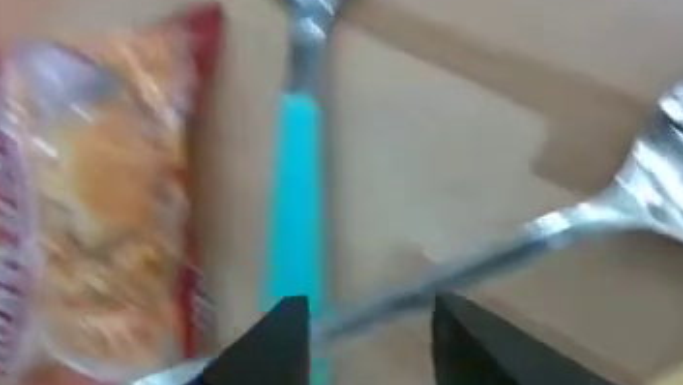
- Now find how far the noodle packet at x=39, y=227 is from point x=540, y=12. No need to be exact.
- Around 14 centimetres, point to point.
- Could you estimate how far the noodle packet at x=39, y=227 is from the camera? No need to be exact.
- Close to 16 centimetres.
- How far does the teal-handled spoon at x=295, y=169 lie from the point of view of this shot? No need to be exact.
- Roughly 16 centimetres.
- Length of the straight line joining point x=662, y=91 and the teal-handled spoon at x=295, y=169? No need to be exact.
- Approximately 9 centimetres.
